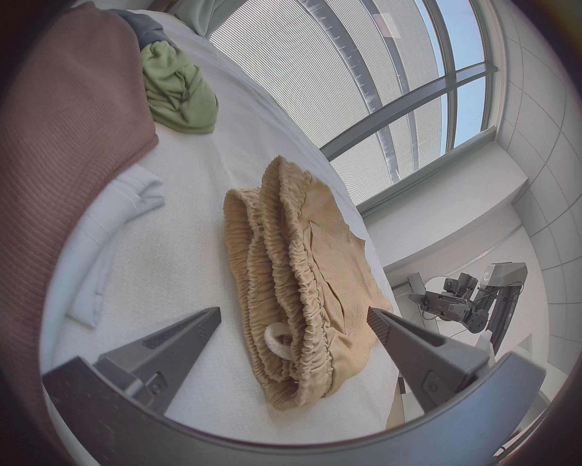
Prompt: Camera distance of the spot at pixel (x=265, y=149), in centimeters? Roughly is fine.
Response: 24 centimeters.

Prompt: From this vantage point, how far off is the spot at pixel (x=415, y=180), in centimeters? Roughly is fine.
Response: 160 centimeters.

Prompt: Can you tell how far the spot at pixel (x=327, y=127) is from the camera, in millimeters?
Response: 1203 millimeters.

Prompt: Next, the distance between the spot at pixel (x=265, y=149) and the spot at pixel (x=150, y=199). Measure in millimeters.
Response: 215 millimeters.

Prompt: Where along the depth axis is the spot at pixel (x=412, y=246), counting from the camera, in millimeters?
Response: 1643 millimeters.

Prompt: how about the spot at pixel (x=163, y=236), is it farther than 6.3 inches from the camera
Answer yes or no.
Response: No.

